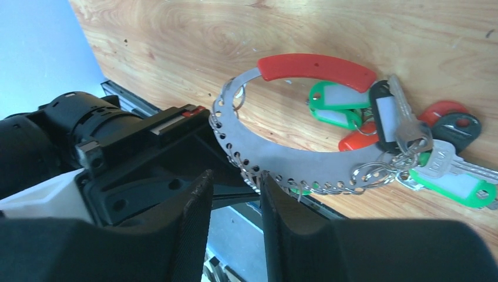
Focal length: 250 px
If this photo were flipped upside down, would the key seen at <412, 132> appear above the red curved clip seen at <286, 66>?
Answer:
yes
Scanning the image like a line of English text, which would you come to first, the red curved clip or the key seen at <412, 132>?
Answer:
the red curved clip
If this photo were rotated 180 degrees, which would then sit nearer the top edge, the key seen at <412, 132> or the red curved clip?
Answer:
the key
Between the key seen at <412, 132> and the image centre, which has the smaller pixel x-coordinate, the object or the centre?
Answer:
the centre
